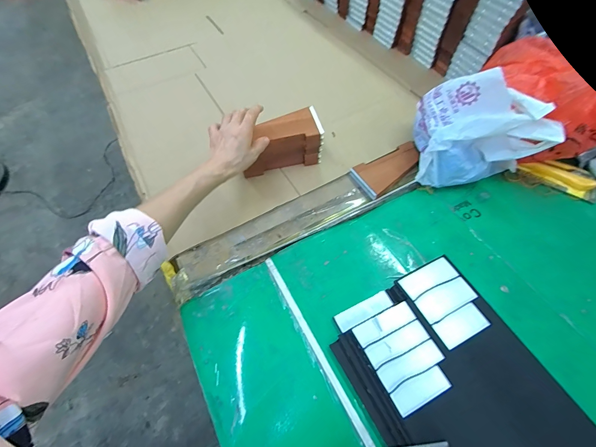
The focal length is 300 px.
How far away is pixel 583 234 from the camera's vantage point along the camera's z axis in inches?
19.93

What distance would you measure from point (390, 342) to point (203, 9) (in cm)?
114.9

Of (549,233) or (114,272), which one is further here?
(549,233)

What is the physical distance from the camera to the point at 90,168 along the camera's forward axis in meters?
1.564

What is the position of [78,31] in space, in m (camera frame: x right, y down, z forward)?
(-0.708, -0.621, 0.957)

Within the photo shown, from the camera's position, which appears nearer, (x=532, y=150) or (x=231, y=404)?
(x=231, y=404)

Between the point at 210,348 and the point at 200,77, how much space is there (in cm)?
70.1

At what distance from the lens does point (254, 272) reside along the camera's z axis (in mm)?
480

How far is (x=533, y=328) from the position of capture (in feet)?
1.364

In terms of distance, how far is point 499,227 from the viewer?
51.7cm

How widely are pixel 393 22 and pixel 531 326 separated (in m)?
0.767

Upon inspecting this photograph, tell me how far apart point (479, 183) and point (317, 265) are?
0.360 meters

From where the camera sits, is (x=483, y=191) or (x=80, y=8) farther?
(x=80, y=8)

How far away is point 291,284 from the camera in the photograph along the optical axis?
0.466 meters

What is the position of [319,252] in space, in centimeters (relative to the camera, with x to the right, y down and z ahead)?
(3.6, 4.9, 49.5)

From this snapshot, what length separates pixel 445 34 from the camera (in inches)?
27.04

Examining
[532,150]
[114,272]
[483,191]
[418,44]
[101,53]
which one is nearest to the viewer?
[114,272]

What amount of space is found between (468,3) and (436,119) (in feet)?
1.014

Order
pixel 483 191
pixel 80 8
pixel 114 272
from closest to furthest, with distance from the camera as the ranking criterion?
pixel 114 272
pixel 483 191
pixel 80 8

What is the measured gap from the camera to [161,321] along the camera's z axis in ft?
3.665

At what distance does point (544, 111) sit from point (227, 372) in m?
0.601

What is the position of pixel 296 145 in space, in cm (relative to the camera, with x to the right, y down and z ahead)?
(-0.4, -14.4, 55.0)

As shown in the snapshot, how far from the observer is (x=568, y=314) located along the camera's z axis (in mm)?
431
